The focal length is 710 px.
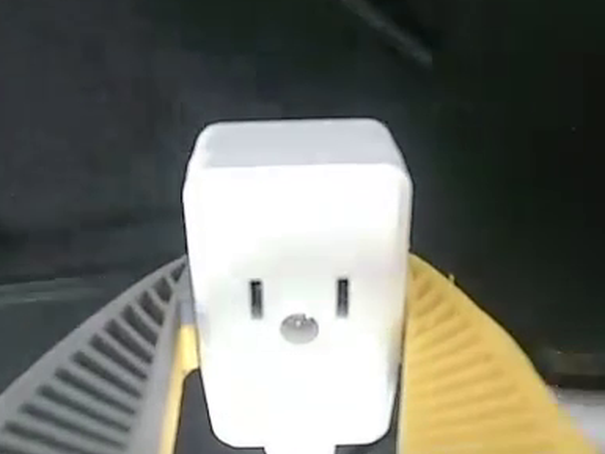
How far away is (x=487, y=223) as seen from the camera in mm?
172

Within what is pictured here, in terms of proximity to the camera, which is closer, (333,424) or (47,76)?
(333,424)

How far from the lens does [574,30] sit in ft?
0.500

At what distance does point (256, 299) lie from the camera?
0.112 m

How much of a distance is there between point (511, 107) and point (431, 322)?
0.068m

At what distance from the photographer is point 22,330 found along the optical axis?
18.8 centimetres

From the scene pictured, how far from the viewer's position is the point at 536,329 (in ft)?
0.606

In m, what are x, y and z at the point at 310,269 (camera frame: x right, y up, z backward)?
(0.001, -0.006, -0.109)

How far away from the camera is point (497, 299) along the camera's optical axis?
0.594 feet

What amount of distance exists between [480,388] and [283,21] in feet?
0.293

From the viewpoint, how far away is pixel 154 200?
171 millimetres

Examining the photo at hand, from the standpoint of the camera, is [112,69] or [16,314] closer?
[112,69]

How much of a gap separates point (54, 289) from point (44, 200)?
0.082 ft

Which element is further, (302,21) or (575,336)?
(575,336)

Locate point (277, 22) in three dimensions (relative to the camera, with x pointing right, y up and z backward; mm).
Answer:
(-5, 44, -152)

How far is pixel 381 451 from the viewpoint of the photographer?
0.661 feet

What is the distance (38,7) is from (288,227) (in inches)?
3.41
